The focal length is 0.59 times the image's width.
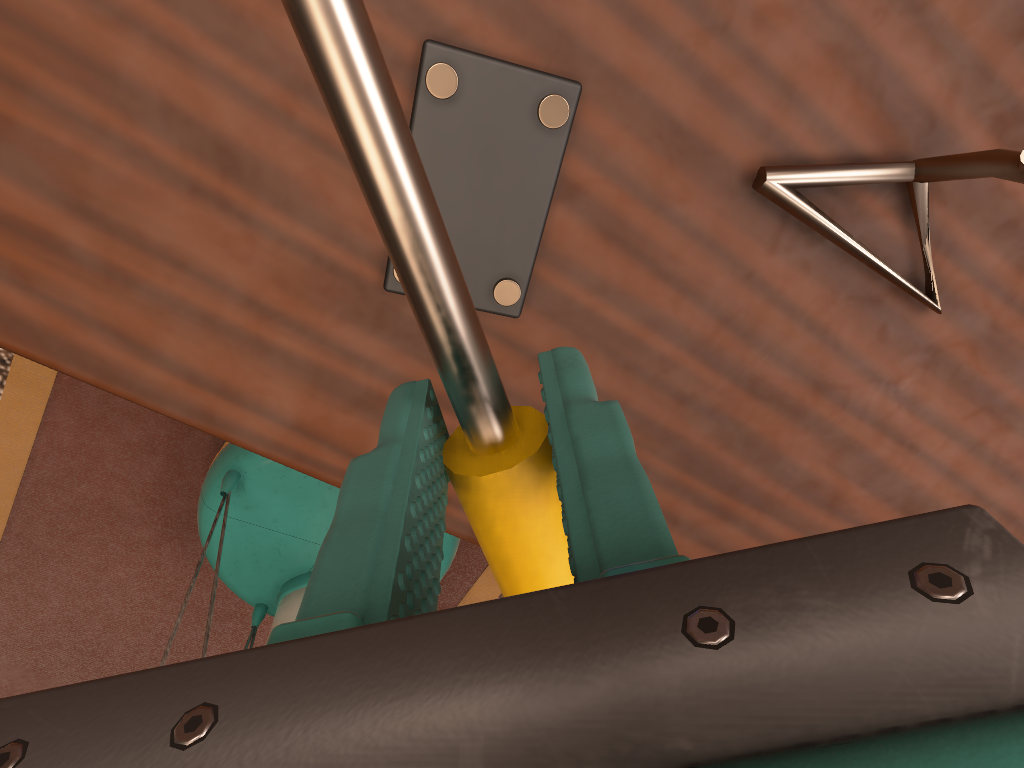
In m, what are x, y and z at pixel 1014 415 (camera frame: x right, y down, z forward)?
(0.433, 0.027, 0.531)

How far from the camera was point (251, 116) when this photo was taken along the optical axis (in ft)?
1.245

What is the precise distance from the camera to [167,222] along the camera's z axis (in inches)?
15.92

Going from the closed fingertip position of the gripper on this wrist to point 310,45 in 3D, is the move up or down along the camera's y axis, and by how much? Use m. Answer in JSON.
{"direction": "up", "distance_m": 0.057}

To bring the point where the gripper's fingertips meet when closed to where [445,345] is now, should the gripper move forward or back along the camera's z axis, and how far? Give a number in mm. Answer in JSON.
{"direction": "back", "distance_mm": 31}

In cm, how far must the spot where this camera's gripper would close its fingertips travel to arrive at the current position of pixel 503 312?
29.5

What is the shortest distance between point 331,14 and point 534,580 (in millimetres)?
120

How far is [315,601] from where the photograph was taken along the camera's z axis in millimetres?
90

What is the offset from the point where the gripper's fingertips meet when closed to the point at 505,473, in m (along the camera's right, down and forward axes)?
(0.003, 0.015, -0.023)

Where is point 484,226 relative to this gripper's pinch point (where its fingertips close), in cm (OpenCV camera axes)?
(-1.4, -11.0, 26.1)

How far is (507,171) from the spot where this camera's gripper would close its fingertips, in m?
0.283

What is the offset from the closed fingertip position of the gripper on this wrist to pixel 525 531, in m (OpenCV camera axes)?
(0.008, 0.029, -0.014)

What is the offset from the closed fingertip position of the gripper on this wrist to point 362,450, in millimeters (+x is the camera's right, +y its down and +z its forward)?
(-116, 50, 344)

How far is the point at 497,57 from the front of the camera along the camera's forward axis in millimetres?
375

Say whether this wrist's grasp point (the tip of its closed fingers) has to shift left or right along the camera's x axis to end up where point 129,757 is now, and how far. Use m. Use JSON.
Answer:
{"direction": "left", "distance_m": 0.032}

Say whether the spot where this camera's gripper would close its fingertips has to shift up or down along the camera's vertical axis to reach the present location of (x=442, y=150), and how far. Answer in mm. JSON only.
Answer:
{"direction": "up", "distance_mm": 151}

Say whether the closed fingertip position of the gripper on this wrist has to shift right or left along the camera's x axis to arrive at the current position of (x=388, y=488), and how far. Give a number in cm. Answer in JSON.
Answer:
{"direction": "left", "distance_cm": 1.7}

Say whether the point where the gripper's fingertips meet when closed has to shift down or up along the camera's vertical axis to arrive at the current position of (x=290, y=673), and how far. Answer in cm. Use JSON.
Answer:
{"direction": "down", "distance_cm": 2.6}
